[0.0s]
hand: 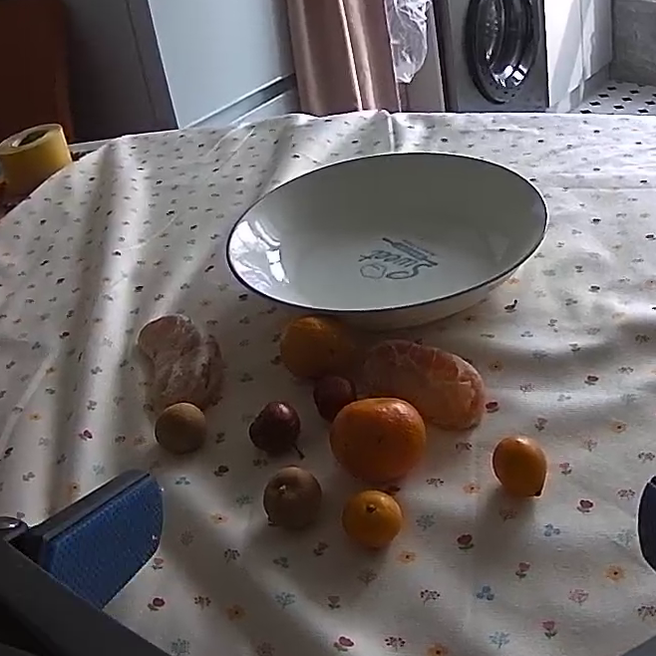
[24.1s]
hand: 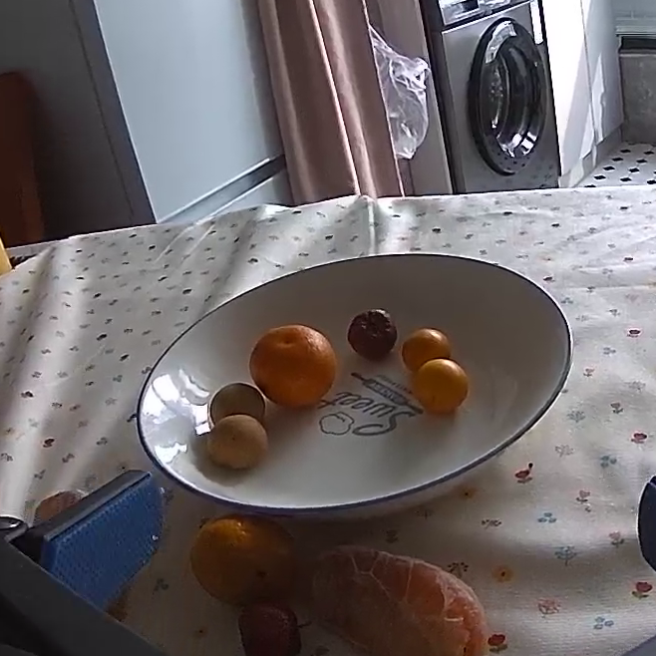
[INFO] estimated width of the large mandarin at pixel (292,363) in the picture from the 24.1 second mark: 4.4 cm.
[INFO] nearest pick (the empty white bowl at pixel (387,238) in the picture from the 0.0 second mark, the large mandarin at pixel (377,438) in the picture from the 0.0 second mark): The large mandarin.
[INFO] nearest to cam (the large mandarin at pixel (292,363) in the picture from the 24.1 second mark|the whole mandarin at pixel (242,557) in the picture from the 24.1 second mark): The whole mandarin.
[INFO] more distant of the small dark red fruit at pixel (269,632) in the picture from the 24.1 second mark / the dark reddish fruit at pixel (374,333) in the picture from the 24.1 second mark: The dark reddish fruit.
